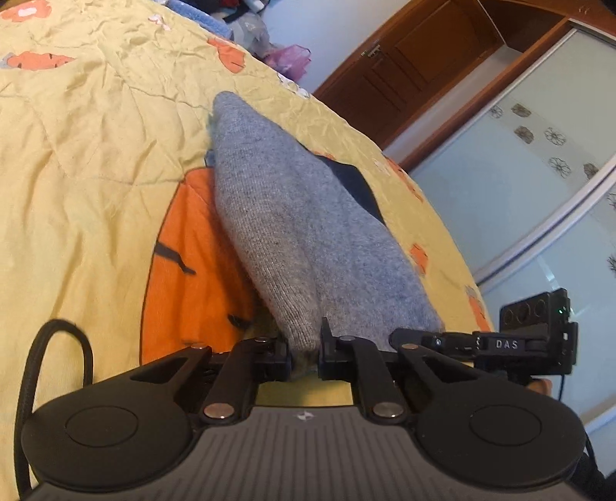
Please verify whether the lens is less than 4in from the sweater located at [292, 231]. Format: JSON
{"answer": false}
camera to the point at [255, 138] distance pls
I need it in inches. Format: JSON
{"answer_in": 8.6}
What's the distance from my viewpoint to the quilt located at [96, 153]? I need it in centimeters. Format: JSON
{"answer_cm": 14.5}
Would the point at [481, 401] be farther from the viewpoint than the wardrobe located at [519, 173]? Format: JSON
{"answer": false}
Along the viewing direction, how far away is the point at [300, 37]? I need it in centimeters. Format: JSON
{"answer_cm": 175.7}
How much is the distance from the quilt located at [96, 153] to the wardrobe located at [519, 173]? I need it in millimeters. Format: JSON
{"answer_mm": 1388}
